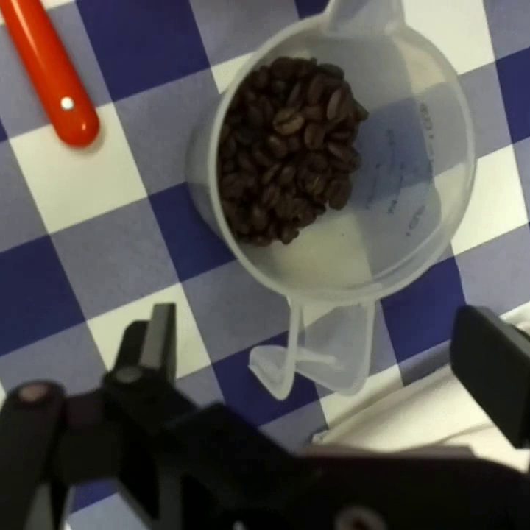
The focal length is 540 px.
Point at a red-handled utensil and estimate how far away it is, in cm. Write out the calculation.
Position in the image: (53, 82)
Opposite edges: (29, 79), (70, 59)
Size in the image = sqrt((70 - 29)^2 + (79 - 59)^2) = 46 px
Real size ≈ 1.8 cm
Distance = focal length * real size / size in the image = 540 * 1.8 / 46 = 21.1 cm
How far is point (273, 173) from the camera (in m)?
0.22
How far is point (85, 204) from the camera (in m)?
0.23
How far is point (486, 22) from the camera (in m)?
0.25
